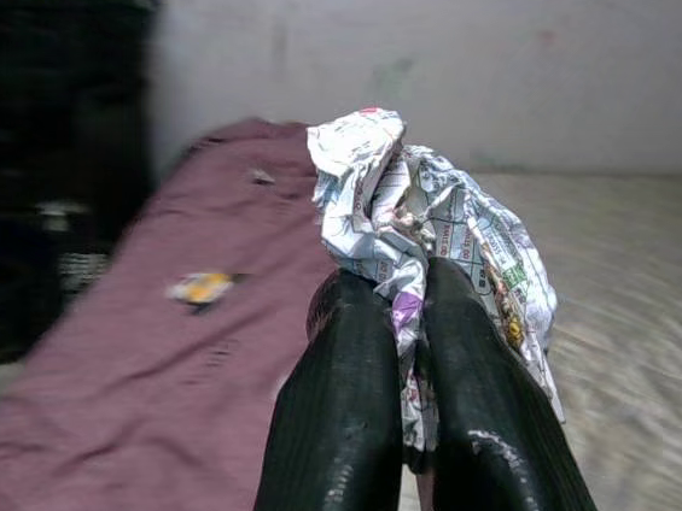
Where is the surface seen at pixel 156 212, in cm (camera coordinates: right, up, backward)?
(-38.7, 8.9, -103.7)

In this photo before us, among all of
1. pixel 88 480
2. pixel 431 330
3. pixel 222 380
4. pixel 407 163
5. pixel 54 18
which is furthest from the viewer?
pixel 54 18

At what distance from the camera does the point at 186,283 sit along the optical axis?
0.82 m

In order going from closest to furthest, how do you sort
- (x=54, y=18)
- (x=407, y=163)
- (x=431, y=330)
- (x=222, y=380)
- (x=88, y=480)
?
(x=431, y=330)
(x=407, y=163)
(x=88, y=480)
(x=222, y=380)
(x=54, y=18)

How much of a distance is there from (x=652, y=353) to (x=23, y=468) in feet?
2.66

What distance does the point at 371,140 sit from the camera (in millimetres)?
103

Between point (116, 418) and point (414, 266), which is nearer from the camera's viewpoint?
point (414, 266)

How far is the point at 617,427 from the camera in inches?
23.33

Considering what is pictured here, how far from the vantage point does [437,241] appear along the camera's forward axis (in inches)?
4.46

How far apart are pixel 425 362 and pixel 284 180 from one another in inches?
44.86

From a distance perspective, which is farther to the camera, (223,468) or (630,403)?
(630,403)

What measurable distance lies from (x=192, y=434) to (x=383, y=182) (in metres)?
0.52

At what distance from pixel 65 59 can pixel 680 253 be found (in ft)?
4.27

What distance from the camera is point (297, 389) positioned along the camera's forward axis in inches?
2.53

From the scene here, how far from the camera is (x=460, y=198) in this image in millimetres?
119

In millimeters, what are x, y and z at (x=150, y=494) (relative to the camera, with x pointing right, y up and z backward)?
(-179, -226, -468)

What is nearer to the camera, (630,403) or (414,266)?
(414,266)

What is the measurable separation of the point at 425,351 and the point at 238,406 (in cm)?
55.5

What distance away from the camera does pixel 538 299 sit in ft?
0.38

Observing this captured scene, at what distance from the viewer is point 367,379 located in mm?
62

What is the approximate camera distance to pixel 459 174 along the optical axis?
12.0cm

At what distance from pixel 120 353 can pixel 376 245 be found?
67.5 centimetres

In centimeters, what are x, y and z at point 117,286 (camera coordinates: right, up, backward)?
(-37.2, -5.2, -82.7)
